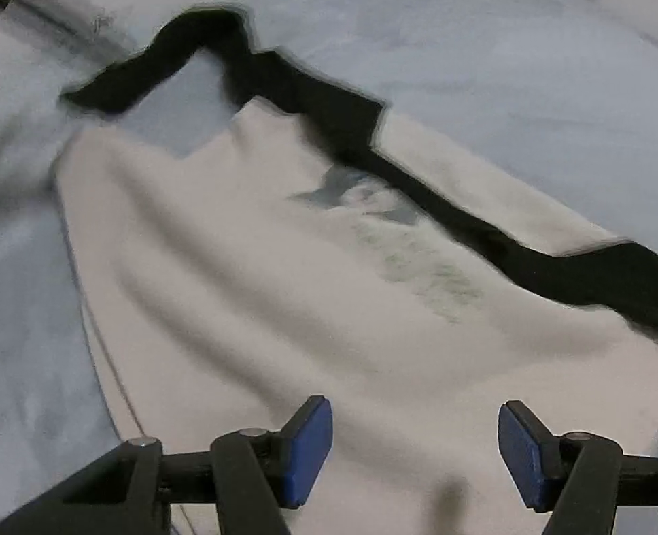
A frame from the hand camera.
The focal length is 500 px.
Of point (334, 75) and point (44, 337), is the latter farther from the camera? nope
What depth does the camera see point (373, 13) at (millimeters)? 693 mm
Which sits in front relative to the camera, point (130, 303) or point (109, 401)? point (109, 401)
How far is point (44, 337) away from point (130, 303) (millimeters)? 49 mm
How far off is point (306, 308) from whoever took this picture (millimeters)? 247 mm
Less than 800 mm from the camera: is that where point (225, 163) is? yep
Between point (225, 163) and point (373, 13), how far is it (millimeters)? 483 mm
